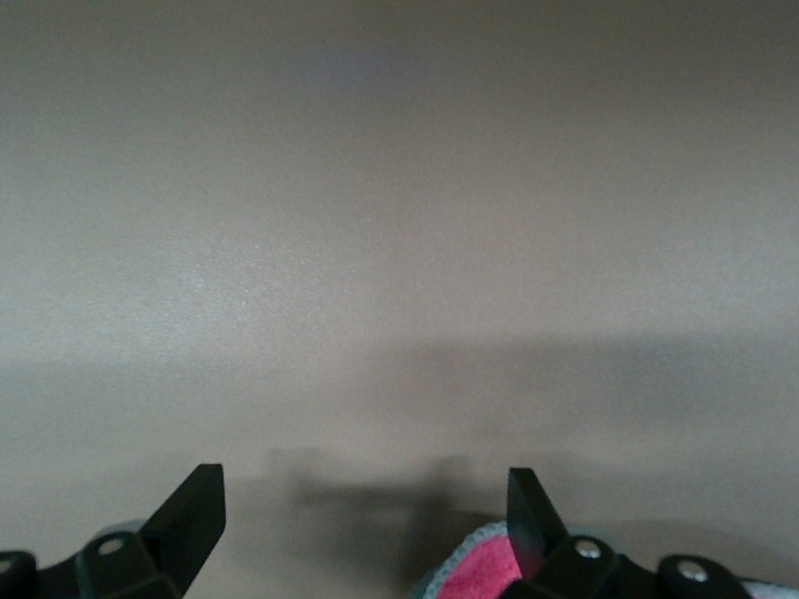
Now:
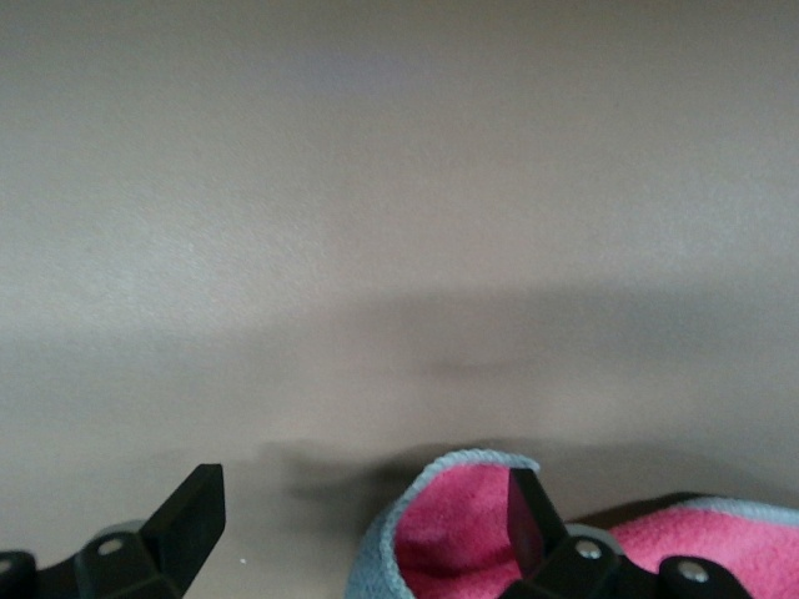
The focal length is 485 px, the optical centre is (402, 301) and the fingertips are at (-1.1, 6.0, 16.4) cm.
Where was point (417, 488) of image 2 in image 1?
[457, 558]
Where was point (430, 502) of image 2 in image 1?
[469, 573]
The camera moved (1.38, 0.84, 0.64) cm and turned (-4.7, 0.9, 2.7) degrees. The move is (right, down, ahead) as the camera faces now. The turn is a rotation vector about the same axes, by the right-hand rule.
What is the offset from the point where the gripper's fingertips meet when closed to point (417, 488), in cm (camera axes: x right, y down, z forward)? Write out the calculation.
Same point in image 1: (457, 558)
Lens distortion: small
Without the rotation = (457, 558) rotated by (4.7, -0.9, -2.7) degrees = (458, 506)
Disparity in x = 458 - 417 = 41 px
Pixels from centre = 458 - 402 = 56 px
Depth = (focal length · move right - pixels from centre · move ahead) / disparity = (485 · 1.38 - 56 · 0.64) / 41 = (669.3 - 35.84) / 41 = 633.46 / 41 = 15.5 cm
Right of the camera = (x - centre x) · depth / focal length = (417 - 402) · 15.5 / 485 = 0.5 cm
Down from the camera = (y - centre y) · depth / focal length = (488 - 301) · 15.5 / 485 = 6.0 cm
Offset = (right, down, depth) - fingertips = (0.5, 6.0, 15.5) - (-1.1, 6.0, 16.4) = (1.6, 0.0, -0.9) cm
Between the fingers? yes
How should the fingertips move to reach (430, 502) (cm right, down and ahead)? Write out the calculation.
Same point in image 1: (469, 573)
Lens distortion: small
Without the rotation = (469, 573) rotated by (4.7, -0.9, -2.7) degrees = (470, 519)
Disparity in x = 470 - 430 = 40 px
Pixels from centre = 470 - 402 = 68 px
Depth = (focal length · move right - pixels from centre · move ahead) / disparity = (485 · 1.38 - 68 · 0.64) / 40 = (669.3 - 43.52) / 40 = 625.78 / 40 = 15.6 cm
Right of the camera = (x - centre x) · depth / focal length = (430 - 402) · 15.6 / 485 = 0.9 cm
Down from the camera = (y - centre y) · depth / focal length = (502 - 301) · 15.6 / 485 = 6.5 cm
Offset = (right, down, depth) - fingertips = (0.9, 6.5, 15.6) - (-1.1, 6.0, 16.4) = (2.0, 0.5, -0.8) cm
Between the fingers? yes
